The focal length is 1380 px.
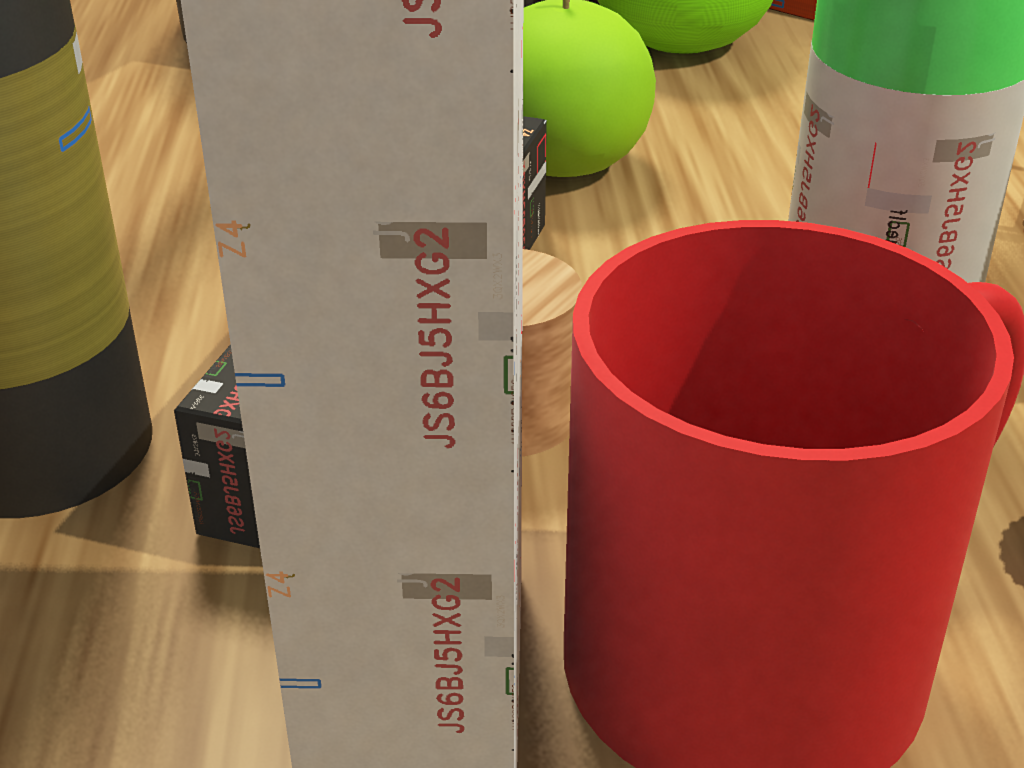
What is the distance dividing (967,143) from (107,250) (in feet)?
0.684

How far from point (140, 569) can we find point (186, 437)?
0.119ft

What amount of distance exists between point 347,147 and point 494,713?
106mm

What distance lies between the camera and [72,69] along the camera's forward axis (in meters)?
0.309

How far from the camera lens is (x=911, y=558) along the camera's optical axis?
0.808 feet

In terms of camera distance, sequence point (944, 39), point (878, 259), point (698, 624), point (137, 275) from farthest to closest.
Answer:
point (137, 275) > point (944, 39) > point (878, 259) > point (698, 624)

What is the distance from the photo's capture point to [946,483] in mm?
239

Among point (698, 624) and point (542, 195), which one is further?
point (542, 195)

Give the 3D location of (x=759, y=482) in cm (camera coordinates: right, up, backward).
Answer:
(4.1, -1.6, -23.1)

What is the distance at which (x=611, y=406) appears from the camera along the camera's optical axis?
0.244m

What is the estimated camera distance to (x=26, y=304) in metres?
0.319

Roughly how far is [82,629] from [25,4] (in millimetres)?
139

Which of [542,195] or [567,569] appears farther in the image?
[542,195]

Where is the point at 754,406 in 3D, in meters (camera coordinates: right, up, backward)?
(0.056, -0.005, -0.317)

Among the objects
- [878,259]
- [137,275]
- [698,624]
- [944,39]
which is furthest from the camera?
[137,275]

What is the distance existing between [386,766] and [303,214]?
10.9cm

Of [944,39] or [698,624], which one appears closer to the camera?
[698,624]

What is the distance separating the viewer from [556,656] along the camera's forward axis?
1.026 feet

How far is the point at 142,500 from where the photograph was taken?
1.170ft

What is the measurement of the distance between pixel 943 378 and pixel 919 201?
0.240 feet

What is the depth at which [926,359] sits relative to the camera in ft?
0.935

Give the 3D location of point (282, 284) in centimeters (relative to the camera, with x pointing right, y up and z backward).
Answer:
(-3.1, 1.3, -18.5)

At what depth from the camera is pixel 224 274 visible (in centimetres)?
18.4
